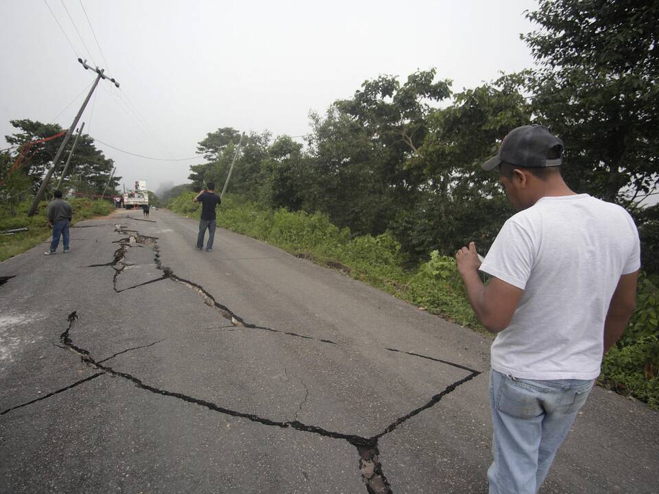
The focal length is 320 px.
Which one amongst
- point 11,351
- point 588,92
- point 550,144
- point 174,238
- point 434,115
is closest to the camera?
point 550,144

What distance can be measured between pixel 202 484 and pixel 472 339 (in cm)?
326

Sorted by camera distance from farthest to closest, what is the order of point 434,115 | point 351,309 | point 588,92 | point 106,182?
1. point 106,182
2. point 434,115
3. point 588,92
4. point 351,309

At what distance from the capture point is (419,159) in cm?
832

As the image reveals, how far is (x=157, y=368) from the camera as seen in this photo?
2.86 m

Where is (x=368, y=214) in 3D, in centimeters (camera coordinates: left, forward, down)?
(-144, 1168, -120)

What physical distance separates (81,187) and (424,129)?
115 feet

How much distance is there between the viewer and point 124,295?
4.75 m

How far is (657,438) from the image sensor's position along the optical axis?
2.38 metres

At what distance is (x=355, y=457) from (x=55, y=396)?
233cm

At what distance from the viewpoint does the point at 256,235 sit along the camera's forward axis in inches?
479

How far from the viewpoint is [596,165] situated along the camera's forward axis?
6.86 metres

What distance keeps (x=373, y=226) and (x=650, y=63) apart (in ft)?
25.8

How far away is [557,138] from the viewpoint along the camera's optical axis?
113 cm

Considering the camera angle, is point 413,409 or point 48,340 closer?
point 413,409

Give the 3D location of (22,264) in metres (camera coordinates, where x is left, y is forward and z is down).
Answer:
(6.35, 6.44, 0.36)

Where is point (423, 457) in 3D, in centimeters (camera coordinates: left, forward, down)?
(-60, 205, 134)

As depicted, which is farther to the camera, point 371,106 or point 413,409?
point 371,106

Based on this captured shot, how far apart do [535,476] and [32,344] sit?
431cm

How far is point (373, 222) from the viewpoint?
11.9 meters

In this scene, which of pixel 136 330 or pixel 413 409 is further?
pixel 136 330

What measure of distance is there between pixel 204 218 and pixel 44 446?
720cm

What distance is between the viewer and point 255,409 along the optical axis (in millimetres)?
2395
